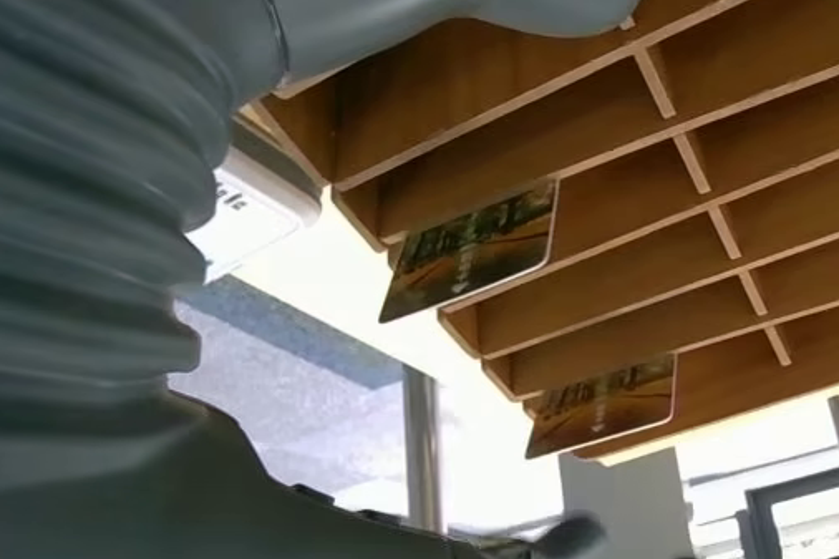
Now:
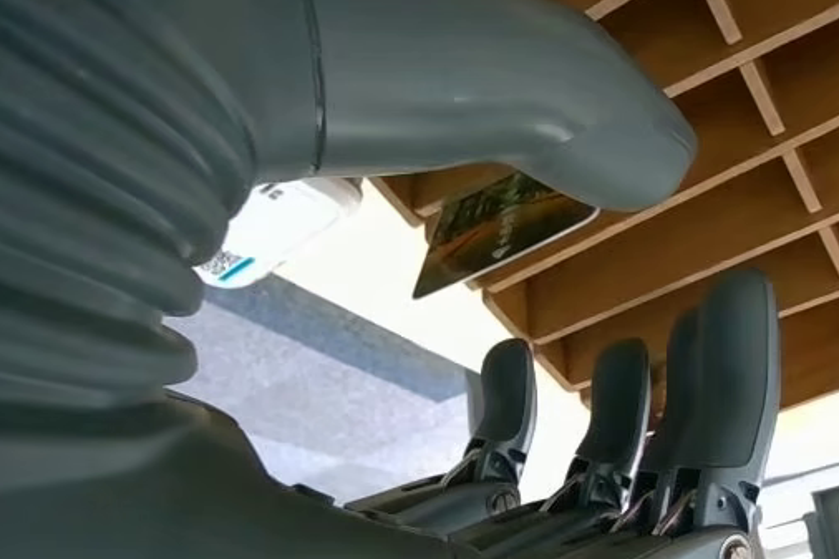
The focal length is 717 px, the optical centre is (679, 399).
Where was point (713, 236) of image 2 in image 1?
[647, 274]
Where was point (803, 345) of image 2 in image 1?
[725, 369]
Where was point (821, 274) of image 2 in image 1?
[740, 310]
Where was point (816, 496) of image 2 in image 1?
[749, 494]
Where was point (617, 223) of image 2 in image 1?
[561, 260]
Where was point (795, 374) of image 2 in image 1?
[717, 393]
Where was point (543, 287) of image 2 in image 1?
[492, 311]
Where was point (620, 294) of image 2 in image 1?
[563, 320]
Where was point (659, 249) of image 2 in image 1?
[598, 282]
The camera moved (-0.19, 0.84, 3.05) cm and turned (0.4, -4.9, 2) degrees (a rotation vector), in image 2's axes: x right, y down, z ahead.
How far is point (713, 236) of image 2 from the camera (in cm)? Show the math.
Same point in image 1: (647, 274)
Lens distortion: small
Without the rotation = (647, 274) rotated by (-0.4, 4.9, -2) degrees = (704, 279)
Shift in y = 279 - 236 = 43 px
Pixels from centre = 279 - 399 = -120 px
Depth = (focal length * move down - pixels from centre * move ahead) / shift = (717 * 0.84 - (-120) * 3.05) / 43 = (602.28 - (-366)) / 43 = 968.28 / 43 = 22.5 cm
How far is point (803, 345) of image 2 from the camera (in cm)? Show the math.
Same point in image 1: (725, 369)
Lens distortion: small
Without the rotation = (725, 369) rotated by (-0.4, 4.9, -2) degrees = (786, 371)
Shift in y = 371 - 345 = 26 px
Pixels from centre = 371 - 399 = -28 px
Depth = (focal length * move down - pixels from centre * move ahead) / shift = (717 * 0.84 - (-28) * 3.05) / 26 = (602.28 - (-85.4)) / 26 = 687.68 / 26 = 26.4 cm
